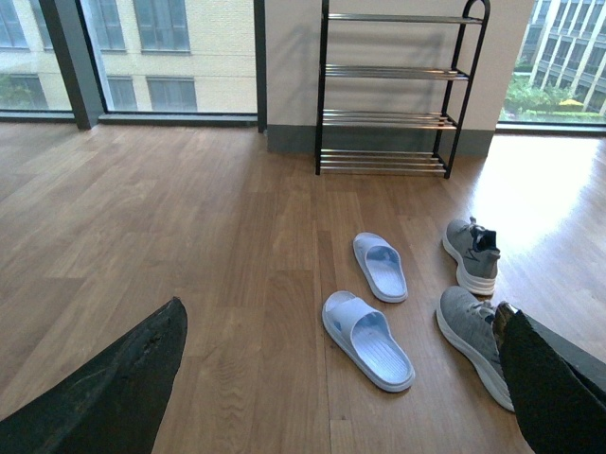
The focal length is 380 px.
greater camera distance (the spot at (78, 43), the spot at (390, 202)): The spot at (78, 43).
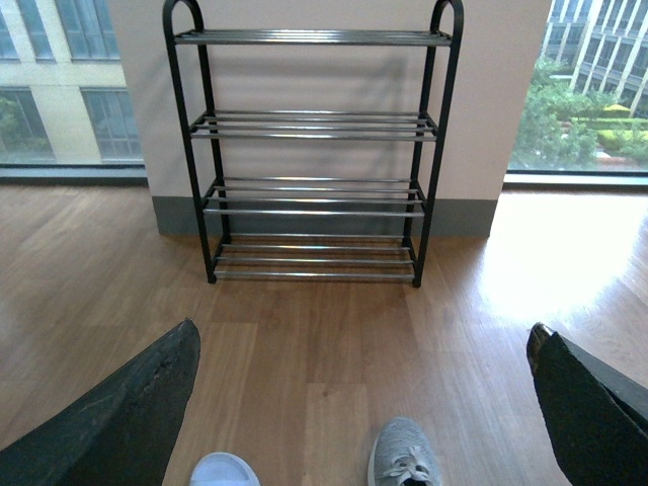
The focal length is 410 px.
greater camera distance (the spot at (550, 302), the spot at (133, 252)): The spot at (133, 252).
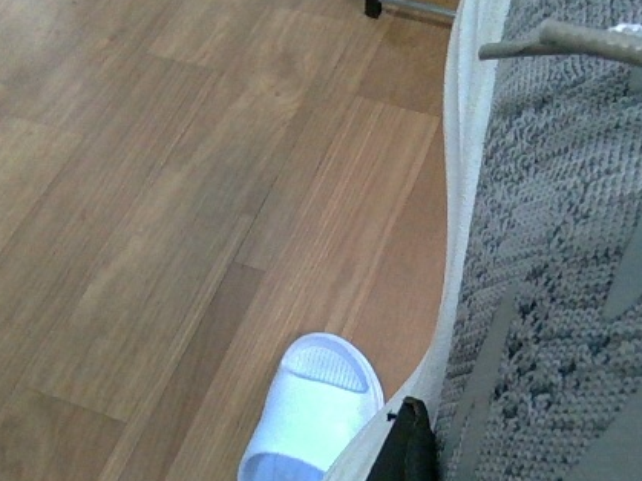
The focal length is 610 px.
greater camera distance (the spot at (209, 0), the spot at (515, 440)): The spot at (209, 0).
